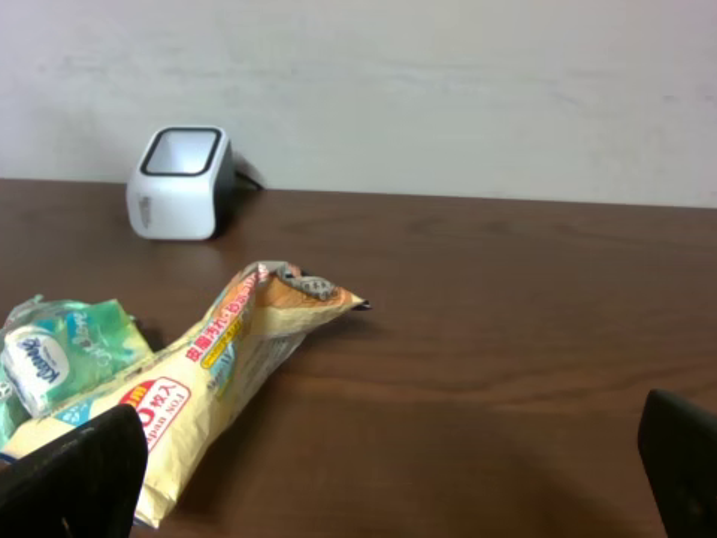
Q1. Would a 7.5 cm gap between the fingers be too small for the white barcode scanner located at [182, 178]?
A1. Yes.

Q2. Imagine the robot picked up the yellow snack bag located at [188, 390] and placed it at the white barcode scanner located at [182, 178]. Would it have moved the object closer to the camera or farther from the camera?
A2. Farther.

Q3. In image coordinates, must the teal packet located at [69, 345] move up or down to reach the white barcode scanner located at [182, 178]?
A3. Up.

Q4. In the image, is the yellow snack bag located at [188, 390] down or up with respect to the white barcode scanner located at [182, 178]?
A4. Down.

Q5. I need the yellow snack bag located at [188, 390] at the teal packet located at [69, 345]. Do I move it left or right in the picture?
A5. Left.

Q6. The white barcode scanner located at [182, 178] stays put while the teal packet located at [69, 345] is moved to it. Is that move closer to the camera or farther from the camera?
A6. Farther.

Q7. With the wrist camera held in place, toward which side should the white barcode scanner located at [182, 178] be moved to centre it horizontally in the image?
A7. Right.

